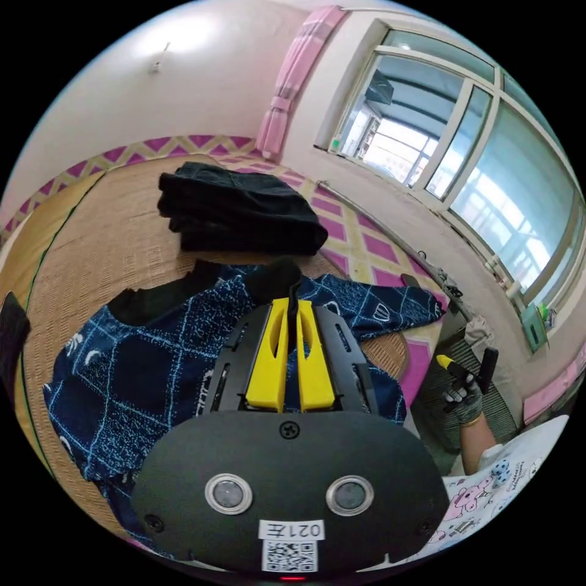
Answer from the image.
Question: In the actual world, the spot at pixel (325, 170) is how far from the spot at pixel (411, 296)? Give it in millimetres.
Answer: 1163

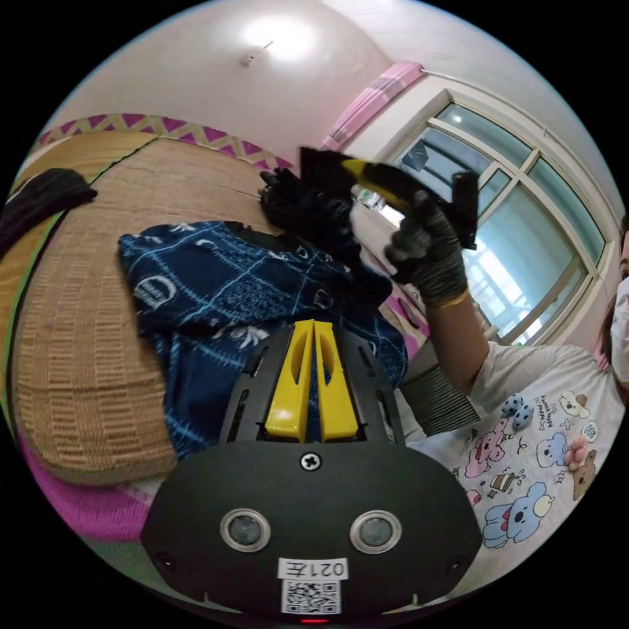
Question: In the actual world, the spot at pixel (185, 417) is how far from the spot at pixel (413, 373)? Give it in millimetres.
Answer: 1524

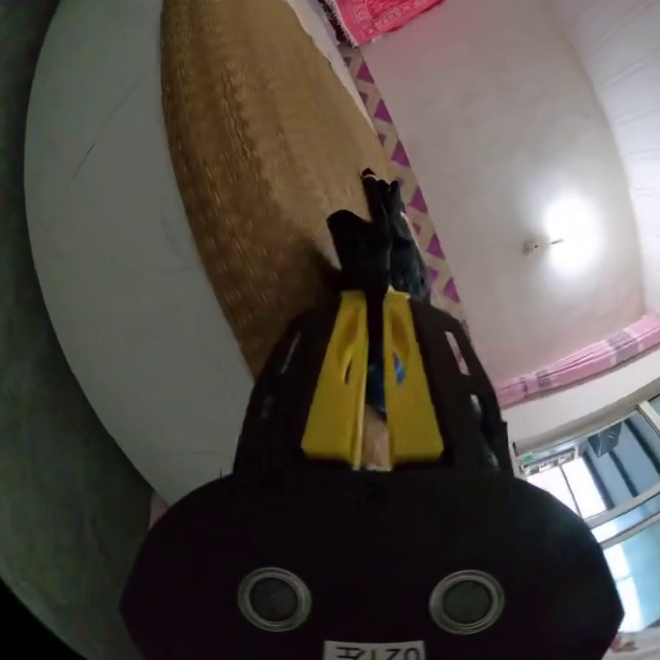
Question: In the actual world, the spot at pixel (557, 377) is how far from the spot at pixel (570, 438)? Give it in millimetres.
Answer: 606

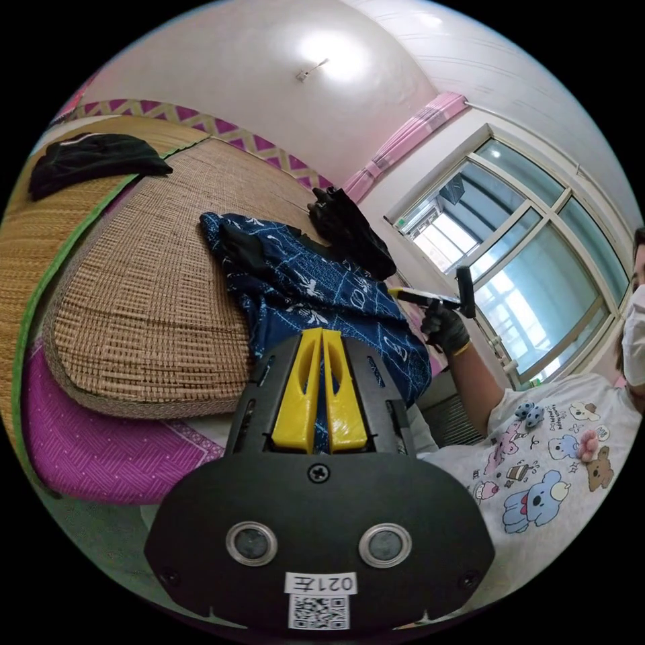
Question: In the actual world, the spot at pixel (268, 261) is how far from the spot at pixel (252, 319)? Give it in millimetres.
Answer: 126

